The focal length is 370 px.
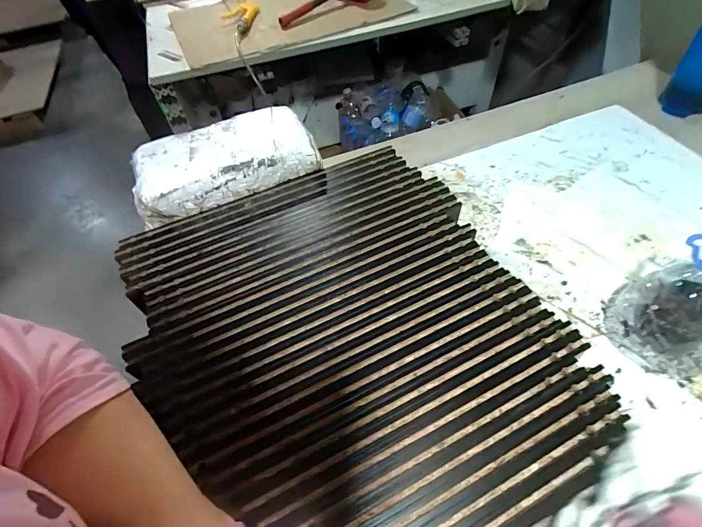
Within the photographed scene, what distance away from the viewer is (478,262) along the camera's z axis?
1.360 ft

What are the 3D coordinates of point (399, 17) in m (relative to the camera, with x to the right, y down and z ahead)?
(0.139, -0.704, 1.048)

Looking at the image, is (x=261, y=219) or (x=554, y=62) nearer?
(x=261, y=219)

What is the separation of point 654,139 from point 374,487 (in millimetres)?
679

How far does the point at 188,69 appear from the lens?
1002 millimetres

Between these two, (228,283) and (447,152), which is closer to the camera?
(228,283)

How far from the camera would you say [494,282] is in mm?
397

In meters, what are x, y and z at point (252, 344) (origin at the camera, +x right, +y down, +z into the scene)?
(-0.099, 0.081, 0.368)

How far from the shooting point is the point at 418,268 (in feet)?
1.356

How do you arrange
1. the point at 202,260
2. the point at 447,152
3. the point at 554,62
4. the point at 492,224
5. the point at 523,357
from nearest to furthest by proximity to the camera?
the point at 523,357
the point at 202,260
the point at 492,224
the point at 447,152
the point at 554,62

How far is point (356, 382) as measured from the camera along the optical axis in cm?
33.8

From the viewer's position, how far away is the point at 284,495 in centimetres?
29.0

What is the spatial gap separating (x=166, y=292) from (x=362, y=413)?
0.843ft

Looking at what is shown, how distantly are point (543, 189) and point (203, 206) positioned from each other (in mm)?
489

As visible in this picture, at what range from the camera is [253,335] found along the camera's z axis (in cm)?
37.3

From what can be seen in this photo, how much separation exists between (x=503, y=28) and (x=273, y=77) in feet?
3.014

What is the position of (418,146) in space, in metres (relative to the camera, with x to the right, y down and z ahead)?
(0.118, -0.205, 0.642)

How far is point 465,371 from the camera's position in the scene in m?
0.339

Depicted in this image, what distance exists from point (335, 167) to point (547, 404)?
387 millimetres

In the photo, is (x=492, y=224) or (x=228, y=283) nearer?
(x=228, y=283)

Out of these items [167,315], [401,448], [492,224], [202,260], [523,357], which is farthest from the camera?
[492,224]

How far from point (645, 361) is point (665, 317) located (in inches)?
2.52

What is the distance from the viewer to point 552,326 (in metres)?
0.362
